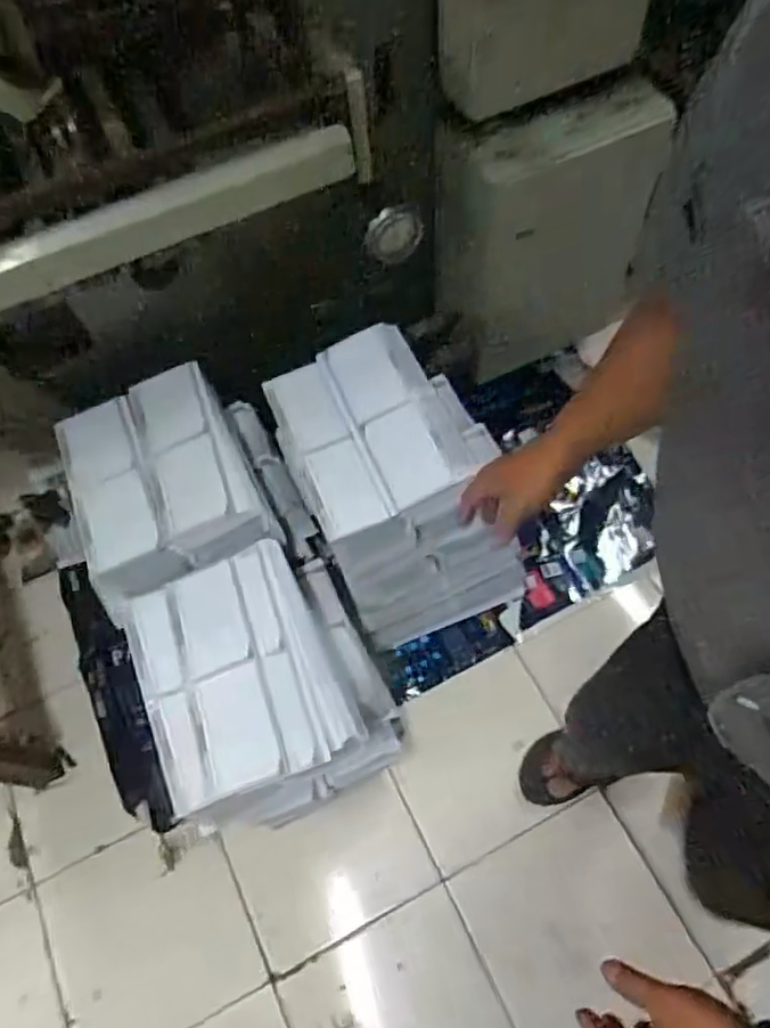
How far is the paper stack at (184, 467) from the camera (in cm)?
105.8
